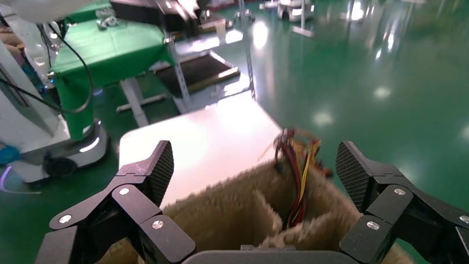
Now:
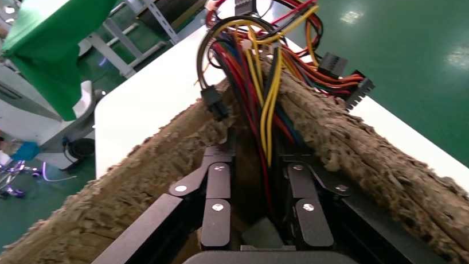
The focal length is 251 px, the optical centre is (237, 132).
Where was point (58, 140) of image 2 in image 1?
[41, 153]
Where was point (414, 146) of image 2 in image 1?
hidden
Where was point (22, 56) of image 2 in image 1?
[65, 79]
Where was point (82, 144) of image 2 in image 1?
[61, 163]
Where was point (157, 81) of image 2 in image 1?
[181, 132]
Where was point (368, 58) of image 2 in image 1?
[331, 158]
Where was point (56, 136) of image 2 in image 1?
[41, 149]
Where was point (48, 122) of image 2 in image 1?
[40, 134]
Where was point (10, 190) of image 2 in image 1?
out of view
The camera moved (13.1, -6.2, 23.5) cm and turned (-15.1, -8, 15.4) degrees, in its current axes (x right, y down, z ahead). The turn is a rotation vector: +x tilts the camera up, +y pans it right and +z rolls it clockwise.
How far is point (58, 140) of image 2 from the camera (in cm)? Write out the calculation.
Match in image 1: (41, 153)
Lens distortion: small
With the camera's turn undone = (41, 153) rotated by (15.1, 8, -15.4) degrees = (96, 130)
Disparity in x = 96 - 58 = 38 px
Pixels from centre = 96 - 237 = -141 px
Depth = (focal length * move right - pixels from centre * move ahead) / disparity = (251 * 13.1 - (-141) * 23.5) / 38 = (3288.1 - (-3313.5)) / 38 = 6601.6 / 38 = 173.7 cm
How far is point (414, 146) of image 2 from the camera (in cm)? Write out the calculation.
Match in image 1: hidden, so can't triangulate
Depth by eye ~ 31.4 cm
